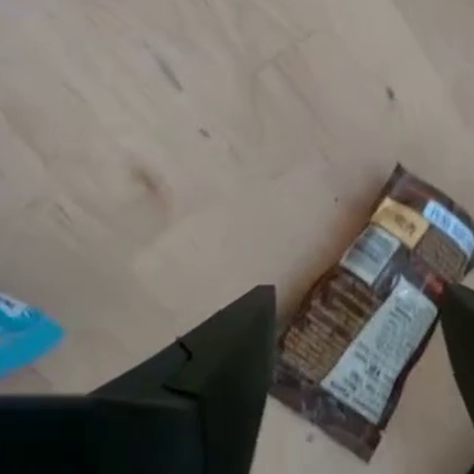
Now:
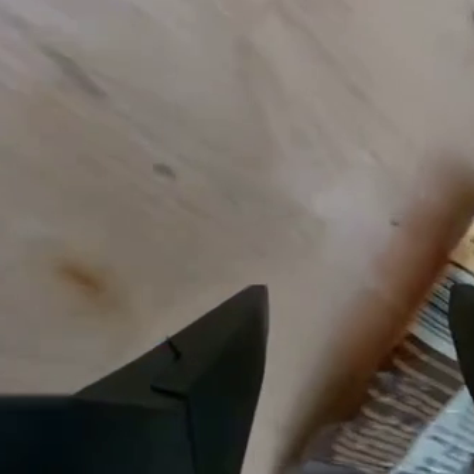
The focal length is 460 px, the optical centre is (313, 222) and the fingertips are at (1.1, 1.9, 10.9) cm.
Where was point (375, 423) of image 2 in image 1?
[315, 328]
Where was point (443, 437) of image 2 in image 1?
[364, 355]
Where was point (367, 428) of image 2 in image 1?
[309, 330]
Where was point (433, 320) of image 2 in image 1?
[359, 257]
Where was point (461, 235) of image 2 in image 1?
[378, 206]
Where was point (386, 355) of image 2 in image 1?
[325, 277]
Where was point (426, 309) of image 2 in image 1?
[354, 249]
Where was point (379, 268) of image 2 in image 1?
[326, 228]
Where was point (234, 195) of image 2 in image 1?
[240, 157]
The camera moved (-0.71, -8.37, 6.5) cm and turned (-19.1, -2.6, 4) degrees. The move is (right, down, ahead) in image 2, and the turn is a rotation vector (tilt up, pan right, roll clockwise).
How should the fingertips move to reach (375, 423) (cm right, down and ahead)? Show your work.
Same point in image 1: (315, 328)
Lens distortion: small
Corrected for the turn = (315, 328) rotated by (19.1, 2.6, -4) degrees = (338, 172)
Shift in y = 172 - 423 = -251 px
Pixels from centre = 172 - 222 = -50 px
Depth = (focal length * move down - pixels from centre * move ahead) / shift = (460 * (-8.37) - (-50) * 6.5) / (-251) = (-3850.2 - (-325)) / (-251) = -3525.2 / (-251) = 14.0 cm
Right of the camera = (x - centre x) * depth / focal length = (375 - 313) * 14.0 / 460 = 1.9 cm
Down from the camera = (y - centre y) * depth / focal length = (423 - 222) * 14.0 / 460 = 6.1 cm
From the fingertips = (right, down, depth) - fingertips = (1.9, 6.1, 14.0) - (1.1, 1.9, 10.9) = (0.8, 4.2, 3.1) cm
Between the fingers? no
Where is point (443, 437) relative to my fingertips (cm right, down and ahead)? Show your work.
Same point in image 1: (364, 355)
Lens distortion: small
Corrected for the turn = (364, 355) rotated by (19.1, 2.6, -4) degrees = (387, 194)
Shift in y = 194 - 437 = -243 px
Pixels from centre = 194 - 222 = -28 px
Depth = (focal length * move down - pixels from centre * move ahead) / shift = (460 * (-8.37) - (-28) * 6.5) / (-243) = (-3850.2 - (-182)) / (-243) = -3668.2 / (-243) = 15.1 cm
Right of the camera = (x - centre x) * depth / focal length = (443 - 313) * 15.1 / 460 = 4.3 cm
Down from the camera = (y - centre y) * depth / focal length = (437 - 222) * 15.1 / 460 = 7.1 cm
From the fingertips = (right, down, depth) - fingertips = (4.3, 7.1, 15.1) - (1.1, 1.9, 10.9) = (3.2, 5.2, 4.2) cm
Between the fingers? no
